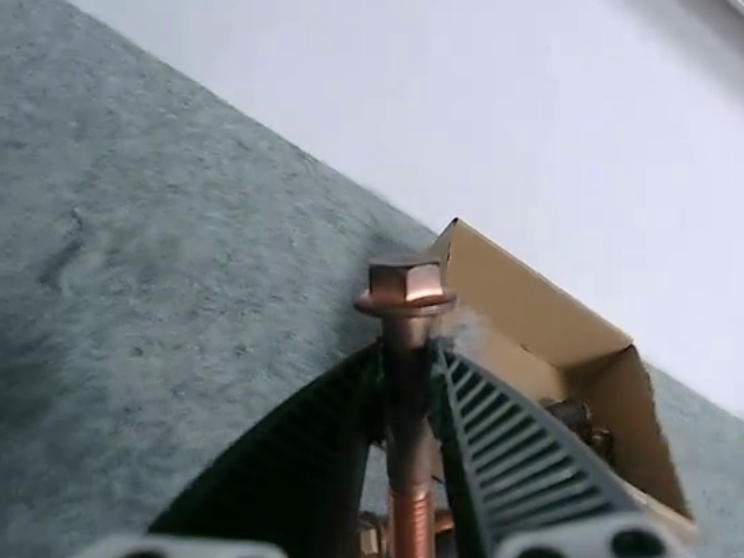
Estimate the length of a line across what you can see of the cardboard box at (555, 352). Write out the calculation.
Real span: about 17.5 cm
Edge pixels: (433, 248), (668, 449)
Span in the image = sqrt((668 - 433)^2 + (449 - 248)^2) = 309 px
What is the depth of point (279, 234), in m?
0.347
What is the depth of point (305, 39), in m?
0.397
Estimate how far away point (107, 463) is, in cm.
19.7
